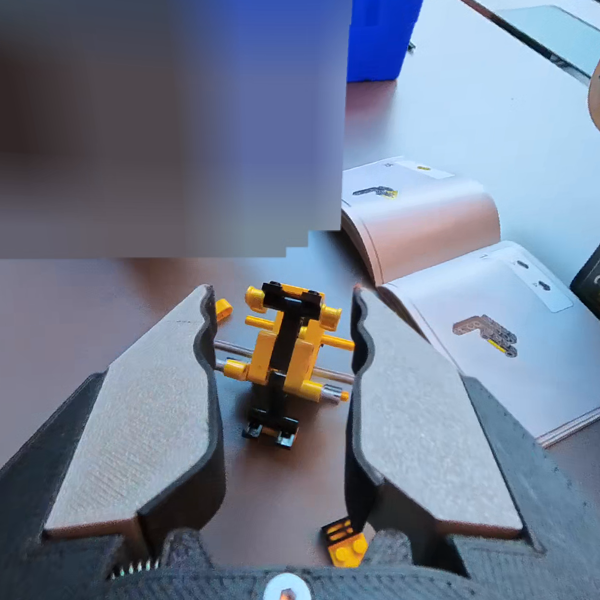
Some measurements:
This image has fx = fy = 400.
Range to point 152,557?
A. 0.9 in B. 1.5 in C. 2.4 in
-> C
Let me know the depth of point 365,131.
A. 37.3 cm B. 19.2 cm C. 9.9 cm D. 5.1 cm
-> A
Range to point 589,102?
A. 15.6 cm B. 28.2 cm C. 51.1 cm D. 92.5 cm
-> B
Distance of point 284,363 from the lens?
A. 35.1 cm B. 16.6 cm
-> B
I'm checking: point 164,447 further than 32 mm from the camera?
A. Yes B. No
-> A
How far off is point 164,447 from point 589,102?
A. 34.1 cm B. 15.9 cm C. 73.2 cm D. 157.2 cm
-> A
